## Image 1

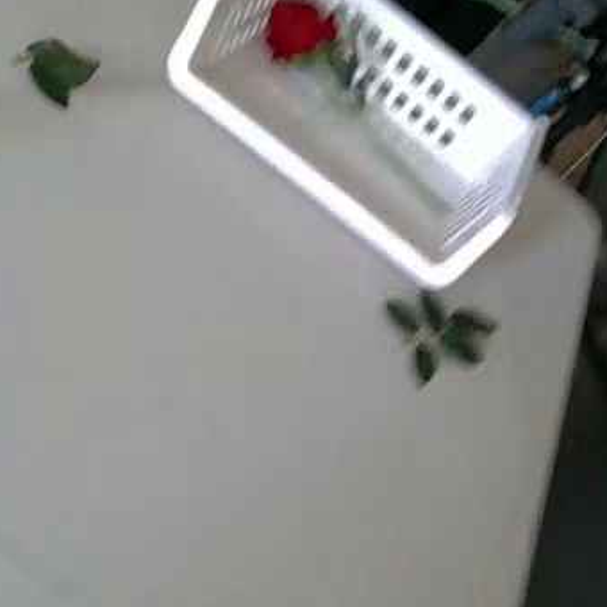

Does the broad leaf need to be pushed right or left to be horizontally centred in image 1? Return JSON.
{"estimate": "right"}
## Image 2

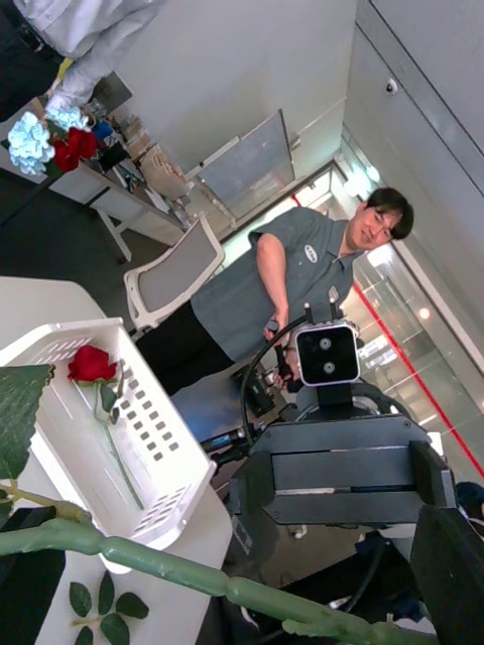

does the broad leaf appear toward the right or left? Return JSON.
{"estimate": "left"}
